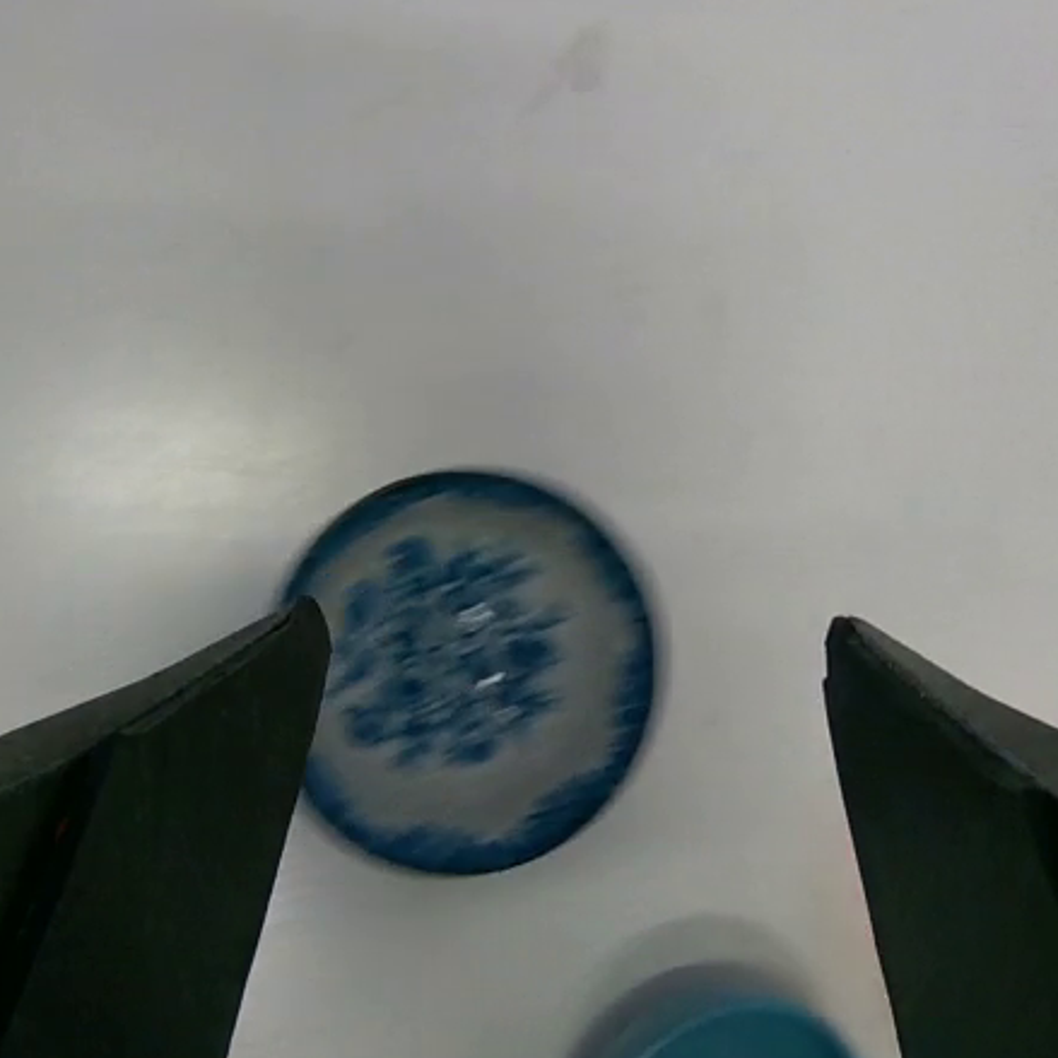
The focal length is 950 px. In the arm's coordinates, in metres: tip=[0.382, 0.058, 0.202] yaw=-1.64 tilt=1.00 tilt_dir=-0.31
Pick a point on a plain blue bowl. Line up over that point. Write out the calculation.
Plain blue bowl: at (724, 1044)
Spot straight below the gripper: (417, 611)
Gap right in the image ≈ 0.117 m
Gap up in the image ≈ -0.159 m
Image right, in the arm's axes = (cos(yaw), sin(yaw)) = (cos(-1.64), sin(-1.64)) = (-0.069, -0.998)
Image up, in the arm's axes = (-sin(yaw), cos(yaw)) = (0.998, -0.069)
Move = gap right * image right + gap up * image up = 0.117 * (-0.069, -0.998) + (-0.159) * (0.998, -0.069) = (-0.167, -0.106) m
New position = tip + move = (0.382, 0.058) + (-0.167, -0.106) = (0.215, -0.048) m
Distance to move = sqrt((-0.167)^2 + (-0.106)^2) = 0.198 m
Already lined up (within 0.02 m)? 0.198 >= 0.02, so no
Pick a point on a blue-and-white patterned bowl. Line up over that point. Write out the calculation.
Blue-and-white patterned bowl: at (475, 668)
Spot straight below the gripper: (417, 611)
Gap right in the image ≈ 0.020 m
Gap up in the image ≈ -0.019 m
Image right, in the arm's axes = (cos(yaw), sin(yaw)) = (cos(-1.64), sin(-1.64)) = (-0.069, -0.998)
Image up, in the arm's axes = (-sin(yaw), cos(yaw)) = (0.998, -0.069)
Move = gap right * image right + gap up * image up = 0.020 * (-0.069, -0.998) + (-0.019) * (0.998, -0.069) = (-0.020, -0.019) m
New position = tip + move = (0.382, 0.058) + (-0.020, -0.019) = (0.362, 0.039) m
Distance to move = sqrt((-0.020)^2 + (-0.019)^2) = 0.028 m
Already lined up (within 0.02 m)? 0.028 >= 0.02, so no
